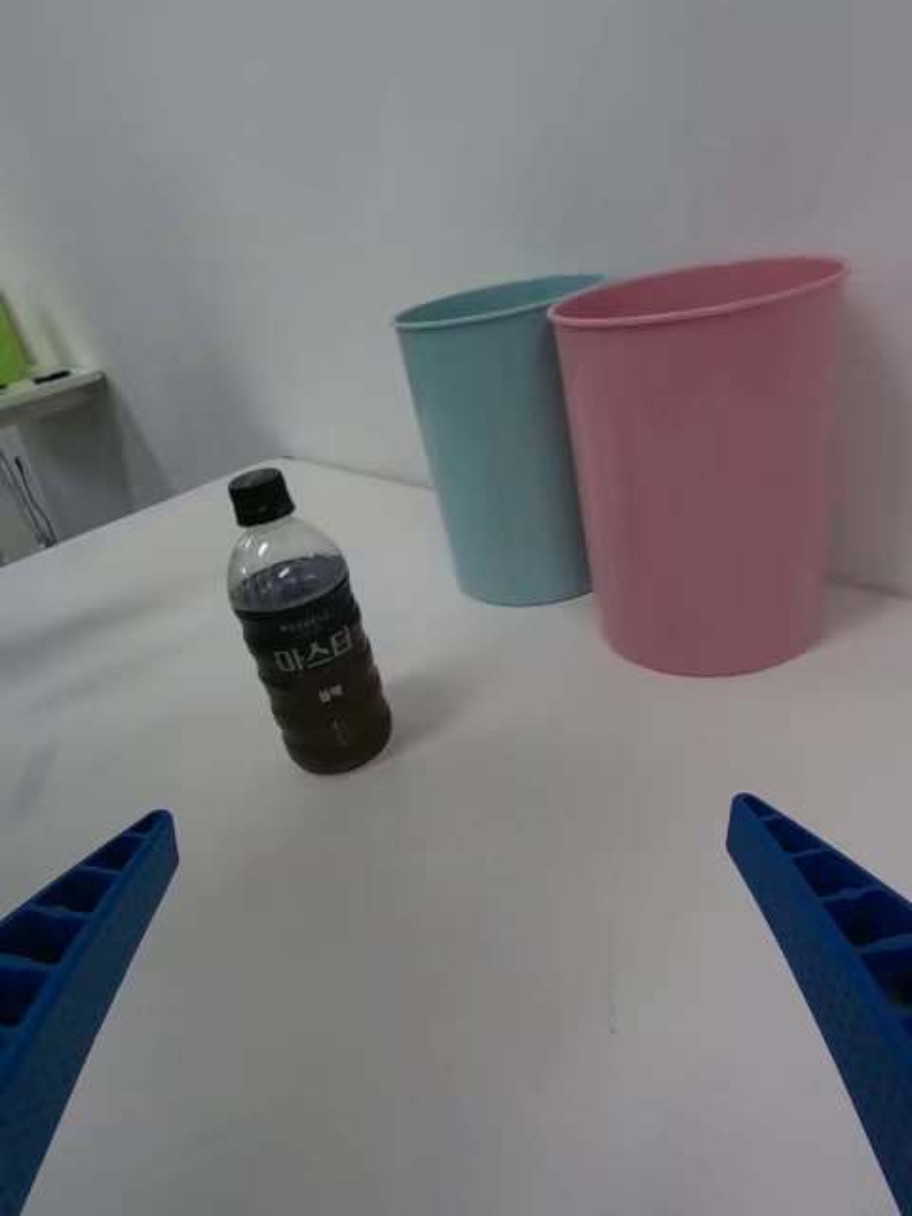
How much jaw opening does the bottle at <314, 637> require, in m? 0.066
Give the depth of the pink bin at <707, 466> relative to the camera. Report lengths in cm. 40.4
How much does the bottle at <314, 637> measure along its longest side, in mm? 186
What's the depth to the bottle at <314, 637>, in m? 0.409
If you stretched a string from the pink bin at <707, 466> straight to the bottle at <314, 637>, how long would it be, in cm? 23.3
